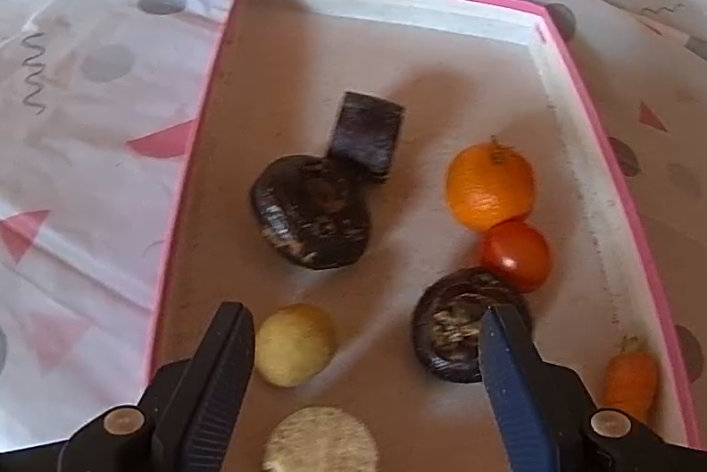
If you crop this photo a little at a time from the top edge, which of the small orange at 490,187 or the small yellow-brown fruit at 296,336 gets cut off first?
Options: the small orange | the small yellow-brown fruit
the small orange
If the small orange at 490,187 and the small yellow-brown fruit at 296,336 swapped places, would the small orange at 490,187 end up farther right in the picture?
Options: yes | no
no
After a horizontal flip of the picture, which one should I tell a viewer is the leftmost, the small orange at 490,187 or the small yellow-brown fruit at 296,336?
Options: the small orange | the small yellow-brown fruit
the small orange
